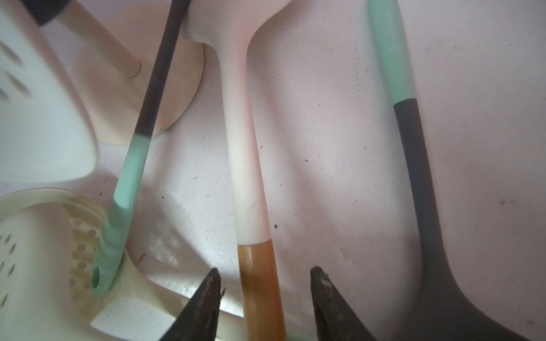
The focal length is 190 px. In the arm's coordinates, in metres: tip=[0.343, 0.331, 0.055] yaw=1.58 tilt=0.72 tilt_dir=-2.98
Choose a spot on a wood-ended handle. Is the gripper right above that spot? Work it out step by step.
Wood-ended handle: pixel (257, 295)
Going straight down, the gripper lands at: (265, 278)
Offset right in the picture: about -0.002 m
Offset up in the picture: about -0.004 m
Picture right, in the arm's axes = (cos(yaw), sin(yaw)) = (cos(1.58), sin(1.58)) = (-0.009, 1.000)
Picture up, in the arm's axes = (-sin(yaw), cos(yaw)) = (-1.000, -0.009)
Move = offset right * picture right + offset up * picture up = -0.002 * (-0.009, 1.000) + (-0.004) * (-1.000, -0.009) = (0.004, -0.002) m
Target = tip + move = (0.343, 0.331) + (0.004, -0.002) = (0.347, 0.329) m
Distance to move = sqrt(0.004^2 + (-0.002)^2) = 0.004 m
Lined up (within 0.02 m)? 0.004 < 0.02, so yes
